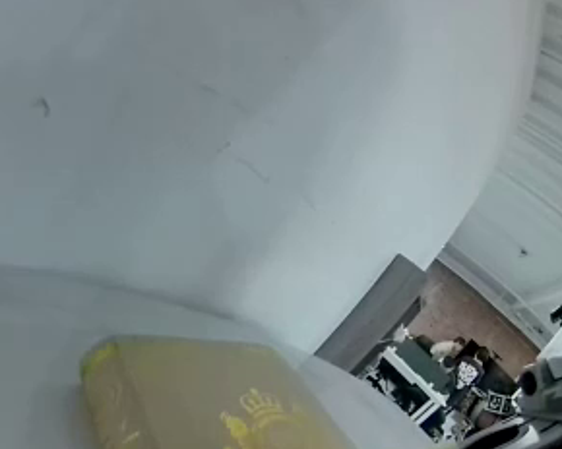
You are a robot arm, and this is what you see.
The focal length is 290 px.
Measure the book @ (276, 430) to point (305, 215), straight line. Tell me briefly.
Answer: Close to 34.9 cm.
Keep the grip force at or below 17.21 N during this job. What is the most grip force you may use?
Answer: 17.21 N
What's farther from the viewpoint: the book @ (276, 430) or point (336, 314)? Answer in a sentence.
Answer: It would be point (336, 314).
I'd like the distance from the camera to point (31, 233). Answer in a sentence.
Answer: The depth is 16.8 cm.
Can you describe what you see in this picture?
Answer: A tan, book-like object with a gold crown design lies on a pale surface in front of a large whitish surface, with a cluttered room in the background at the lower right.
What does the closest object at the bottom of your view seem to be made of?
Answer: It seems to be made of stiff card or cardboard.
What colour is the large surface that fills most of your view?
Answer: It is a pale, bluish white.
